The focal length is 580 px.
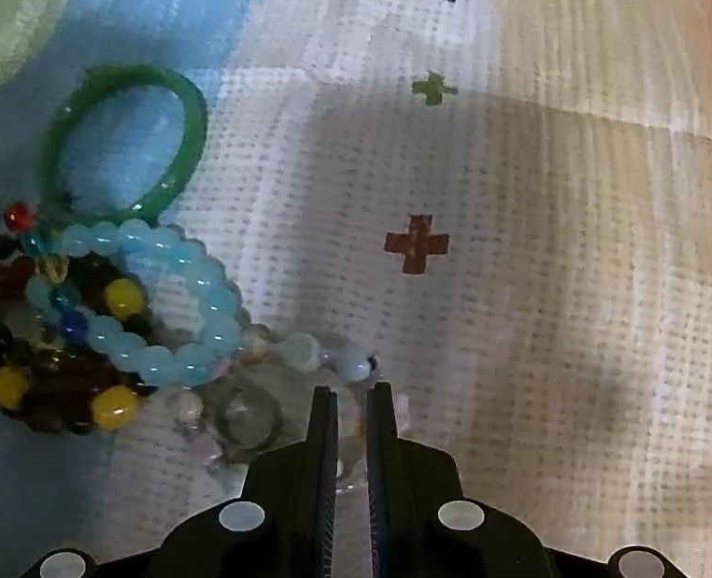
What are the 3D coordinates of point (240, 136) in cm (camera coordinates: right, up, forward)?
(-4.1, 5.4, 19.7)

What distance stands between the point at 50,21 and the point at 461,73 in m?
0.207

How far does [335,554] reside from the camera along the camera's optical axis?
14.6 centimetres

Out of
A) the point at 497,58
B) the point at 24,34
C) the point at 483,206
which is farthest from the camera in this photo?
the point at 24,34

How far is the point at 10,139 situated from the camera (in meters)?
0.215

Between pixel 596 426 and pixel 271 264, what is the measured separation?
0.110 meters

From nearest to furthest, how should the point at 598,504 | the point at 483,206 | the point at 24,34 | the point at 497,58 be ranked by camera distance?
1. the point at 598,504
2. the point at 483,206
3. the point at 497,58
4. the point at 24,34

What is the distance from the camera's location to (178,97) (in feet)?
0.684

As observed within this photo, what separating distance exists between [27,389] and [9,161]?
0.358ft

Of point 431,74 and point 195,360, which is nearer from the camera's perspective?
point 195,360

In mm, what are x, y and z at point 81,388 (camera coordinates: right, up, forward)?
(-85, -31, 162)

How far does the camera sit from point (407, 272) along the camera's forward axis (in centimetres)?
17.3

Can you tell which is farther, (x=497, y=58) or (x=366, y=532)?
(x=497, y=58)

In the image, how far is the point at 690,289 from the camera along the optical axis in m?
0.163

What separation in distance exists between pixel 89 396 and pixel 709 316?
0.198 meters

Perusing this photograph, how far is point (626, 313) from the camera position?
163 millimetres

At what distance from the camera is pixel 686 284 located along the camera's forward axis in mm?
164

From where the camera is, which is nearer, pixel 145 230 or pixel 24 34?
pixel 145 230

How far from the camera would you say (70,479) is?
0.163 meters

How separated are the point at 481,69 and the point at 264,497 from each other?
0.562 ft

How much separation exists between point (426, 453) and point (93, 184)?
0.170 metres

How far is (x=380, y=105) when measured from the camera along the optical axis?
195mm

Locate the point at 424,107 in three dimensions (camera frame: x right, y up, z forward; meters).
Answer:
(0.024, 0.063, 0.193)
